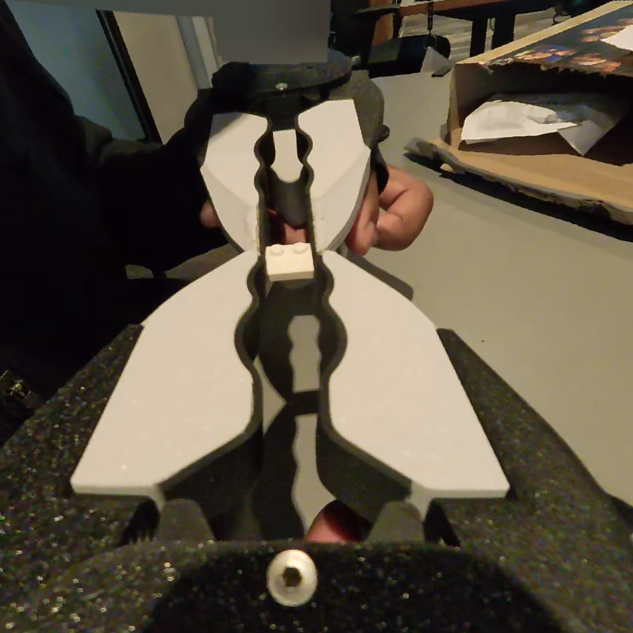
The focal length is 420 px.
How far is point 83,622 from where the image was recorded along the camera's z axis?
4.7cm

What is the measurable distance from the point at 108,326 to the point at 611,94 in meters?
0.54

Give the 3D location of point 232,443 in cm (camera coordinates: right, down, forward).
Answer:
(-1.4, 2.0, 7.0)

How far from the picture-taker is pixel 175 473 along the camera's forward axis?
0.214 feet

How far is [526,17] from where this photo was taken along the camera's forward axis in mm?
3182

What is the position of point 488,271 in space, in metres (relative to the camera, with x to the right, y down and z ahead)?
(0.124, -0.034, 0.315)

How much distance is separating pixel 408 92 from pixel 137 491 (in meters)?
0.70

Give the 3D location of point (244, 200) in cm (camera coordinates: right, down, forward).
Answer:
(-2.7, -4.2, 14.9)

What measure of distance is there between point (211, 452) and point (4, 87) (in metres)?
0.26

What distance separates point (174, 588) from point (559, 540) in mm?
51

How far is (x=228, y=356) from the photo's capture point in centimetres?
8.6

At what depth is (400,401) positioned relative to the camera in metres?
0.08

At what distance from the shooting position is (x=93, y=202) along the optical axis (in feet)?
0.97

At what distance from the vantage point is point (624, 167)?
38.5 cm

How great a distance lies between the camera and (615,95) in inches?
17.35

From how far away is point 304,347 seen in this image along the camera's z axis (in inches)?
11.23
